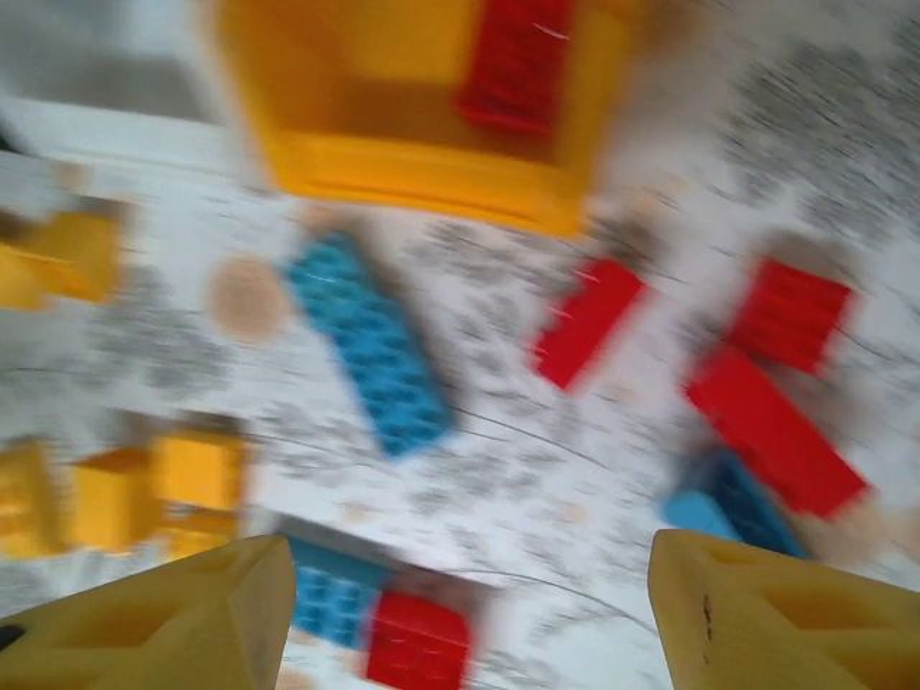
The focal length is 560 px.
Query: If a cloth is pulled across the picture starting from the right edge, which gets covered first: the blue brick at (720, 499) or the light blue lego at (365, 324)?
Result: the blue brick
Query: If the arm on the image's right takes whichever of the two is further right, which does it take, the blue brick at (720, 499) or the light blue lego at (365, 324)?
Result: the blue brick
